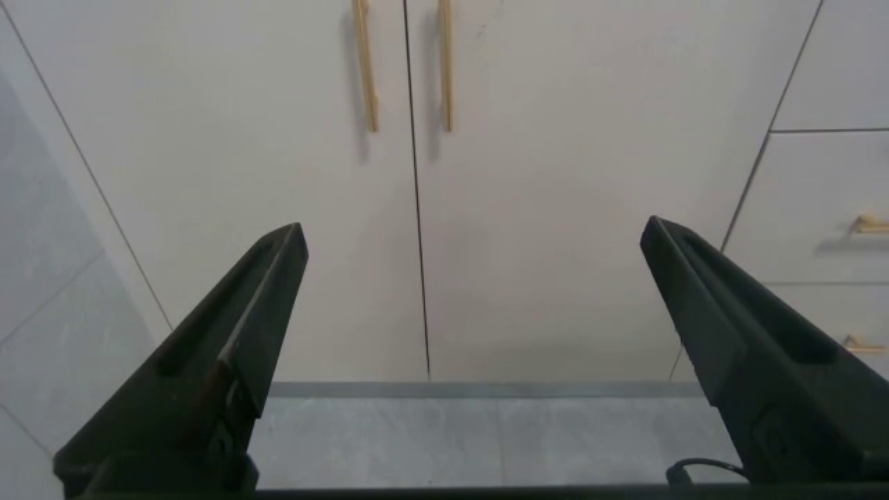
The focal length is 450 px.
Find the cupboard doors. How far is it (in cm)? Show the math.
Pixel: (584, 209)
Edges: (421, 190), (741, 190)
Size in the image = 741 - 421 = 320 px
Physical size ≈ 35.5 cm
Depth = focal length · physical size / size in the image = 450 · 35.5 / 320 = 49.9 cm
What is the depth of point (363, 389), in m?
0.754
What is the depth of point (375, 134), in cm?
46.4
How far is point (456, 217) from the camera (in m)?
0.524
